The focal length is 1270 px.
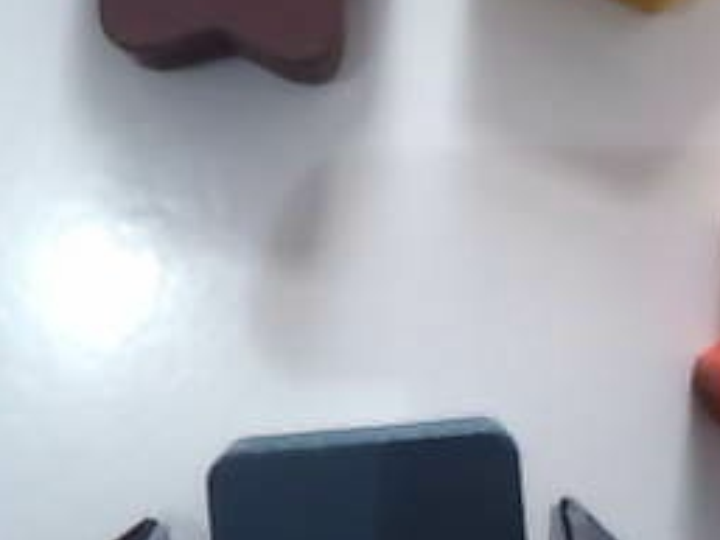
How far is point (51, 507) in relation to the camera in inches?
5.72

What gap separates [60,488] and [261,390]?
25 millimetres

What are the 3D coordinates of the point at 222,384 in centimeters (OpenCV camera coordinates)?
(-1.6, 1.3, 14.6)

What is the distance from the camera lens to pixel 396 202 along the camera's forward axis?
14.6 cm

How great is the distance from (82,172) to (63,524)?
0.131ft

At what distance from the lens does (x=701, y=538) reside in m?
0.146

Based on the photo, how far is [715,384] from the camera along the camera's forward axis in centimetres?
13.7

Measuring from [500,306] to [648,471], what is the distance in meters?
0.026

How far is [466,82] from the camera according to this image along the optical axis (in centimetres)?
14.7

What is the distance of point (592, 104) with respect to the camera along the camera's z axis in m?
0.146

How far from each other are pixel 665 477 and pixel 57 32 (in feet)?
0.283

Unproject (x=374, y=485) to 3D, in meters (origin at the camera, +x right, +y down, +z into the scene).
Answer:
(0.001, 0.022, 0.129)

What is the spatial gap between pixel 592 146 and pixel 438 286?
0.95 inches

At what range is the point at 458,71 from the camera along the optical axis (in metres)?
0.147

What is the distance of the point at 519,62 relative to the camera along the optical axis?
147mm

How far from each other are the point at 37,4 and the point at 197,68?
0.019 meters

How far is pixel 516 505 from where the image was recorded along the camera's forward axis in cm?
12.8

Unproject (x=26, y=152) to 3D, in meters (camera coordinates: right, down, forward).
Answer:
(-0.037, -0.013, 0.147)
